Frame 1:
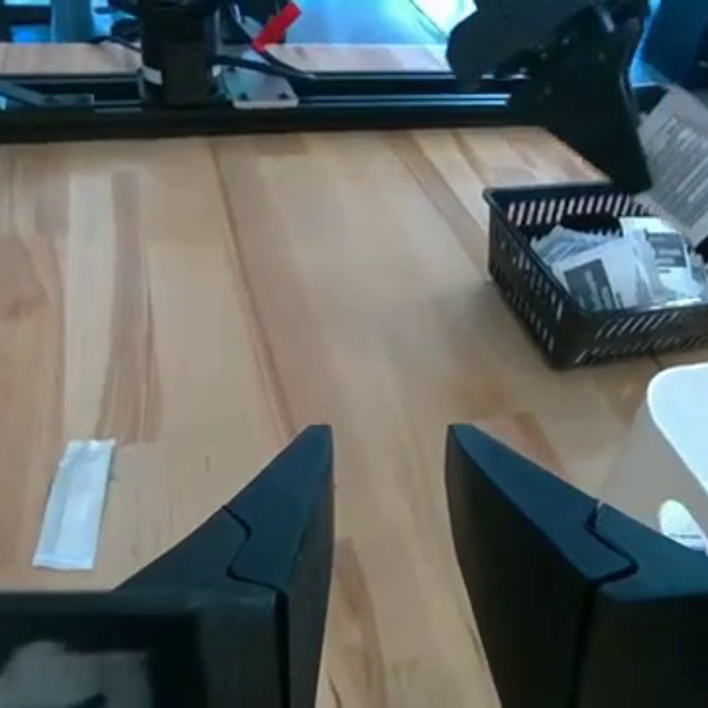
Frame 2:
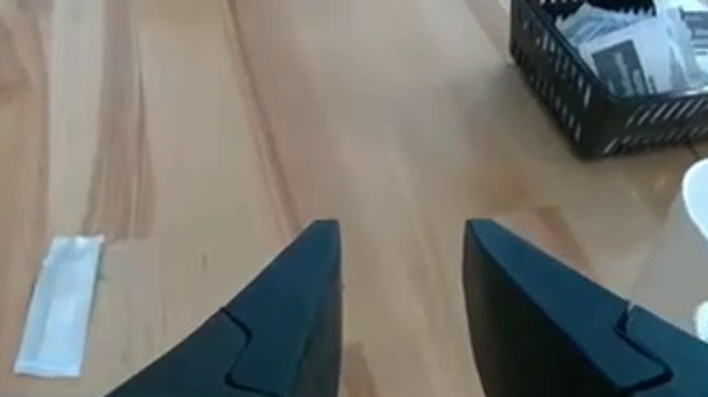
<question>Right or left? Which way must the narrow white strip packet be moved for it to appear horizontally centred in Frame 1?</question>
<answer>right</answer>
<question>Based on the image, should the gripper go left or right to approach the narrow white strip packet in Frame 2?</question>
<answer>left</answer>
